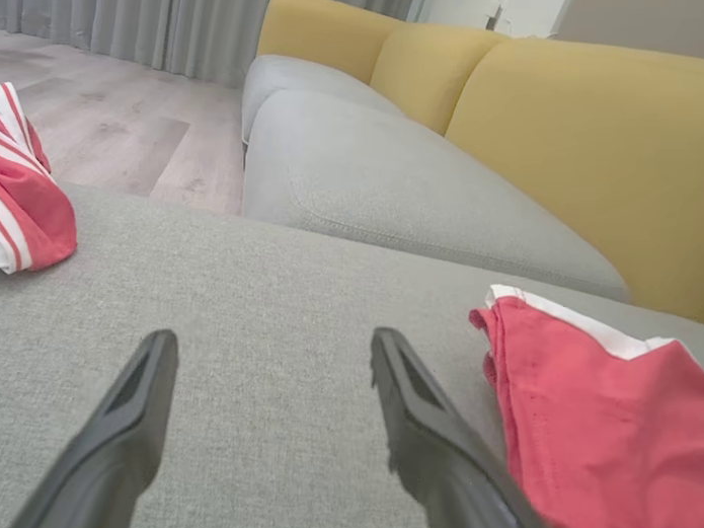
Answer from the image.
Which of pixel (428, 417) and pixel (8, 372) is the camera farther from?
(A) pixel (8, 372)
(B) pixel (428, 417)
(A) pixel (8, 372)
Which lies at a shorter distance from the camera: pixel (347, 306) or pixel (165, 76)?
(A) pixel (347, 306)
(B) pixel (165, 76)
(A) pixel (347, 306)
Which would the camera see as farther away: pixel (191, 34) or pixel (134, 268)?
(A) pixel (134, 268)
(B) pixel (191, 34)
(B) pixel (191, 34)
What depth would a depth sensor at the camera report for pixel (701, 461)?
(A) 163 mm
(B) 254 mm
(B) 254 mm
